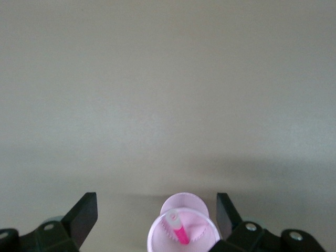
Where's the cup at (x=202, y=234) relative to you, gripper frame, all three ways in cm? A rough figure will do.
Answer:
right 6 cm / down 12 cm / forward 15 cm
